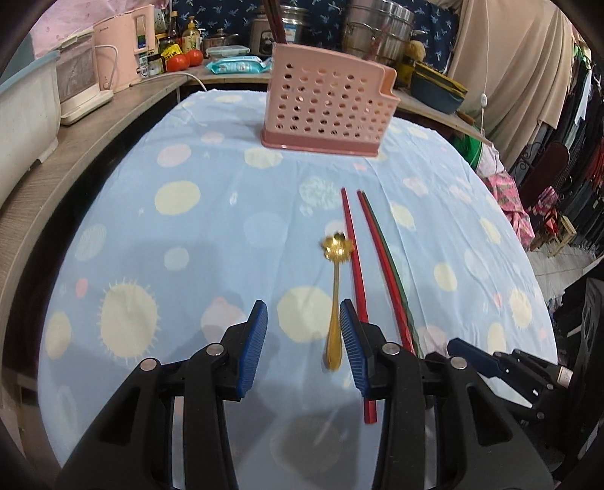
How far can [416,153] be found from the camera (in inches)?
15.27

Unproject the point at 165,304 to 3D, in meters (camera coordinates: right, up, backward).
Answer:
(-0.107, -0.047, -0.154)

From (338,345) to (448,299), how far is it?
0.130 metres

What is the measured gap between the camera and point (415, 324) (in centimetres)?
17.8

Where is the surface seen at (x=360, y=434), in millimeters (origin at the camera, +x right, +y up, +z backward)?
(41, -135, -120)

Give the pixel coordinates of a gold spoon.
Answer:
[334,302]

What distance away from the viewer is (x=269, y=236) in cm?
21.1

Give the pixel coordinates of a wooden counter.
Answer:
(76, 151)

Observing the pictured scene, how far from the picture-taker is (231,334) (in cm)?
9.1

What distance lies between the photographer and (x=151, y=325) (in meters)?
0.141

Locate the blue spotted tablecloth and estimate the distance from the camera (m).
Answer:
(189, 245), 0.189 m

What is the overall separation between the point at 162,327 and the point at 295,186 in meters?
0.196

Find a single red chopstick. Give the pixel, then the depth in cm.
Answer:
(355, 271), 20.1 cm

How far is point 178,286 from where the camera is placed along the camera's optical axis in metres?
0.165

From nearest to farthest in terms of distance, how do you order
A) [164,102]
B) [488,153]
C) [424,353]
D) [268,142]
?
[424,353] → [268,142] → [164,102] → [488,153]

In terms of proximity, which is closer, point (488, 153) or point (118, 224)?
point (118, 224)

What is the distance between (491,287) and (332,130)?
0.975 feet

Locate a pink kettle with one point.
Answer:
(125, 49)

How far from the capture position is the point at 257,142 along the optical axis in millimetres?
300

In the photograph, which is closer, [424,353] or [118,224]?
[424,353]

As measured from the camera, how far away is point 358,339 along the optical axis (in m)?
0.086

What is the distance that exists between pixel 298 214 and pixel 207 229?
0.297ft
